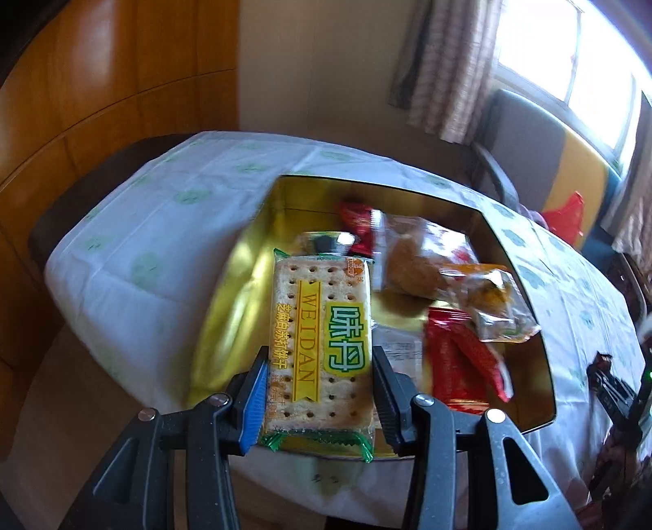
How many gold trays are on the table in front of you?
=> Just one
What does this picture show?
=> A gripper is reaching toward a packet of crackers in a gold tray of wrapped snacks on a cloth-covered table.
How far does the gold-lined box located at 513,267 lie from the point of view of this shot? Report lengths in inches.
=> 8.4 inches
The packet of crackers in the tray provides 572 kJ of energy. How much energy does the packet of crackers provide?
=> The packet of crackers provides 572 kJ.
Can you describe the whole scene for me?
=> A table with a pale, patterned cloth holds a shiny gold tray of individually wrapped snacks, and your black gripper is at the front with its jaws on either side of a packet. Behind the table are a curved wooden panel on the left and a bright window with curtains on the right, with a chair near the window. Another dark mechanical device is visible at the right edge.
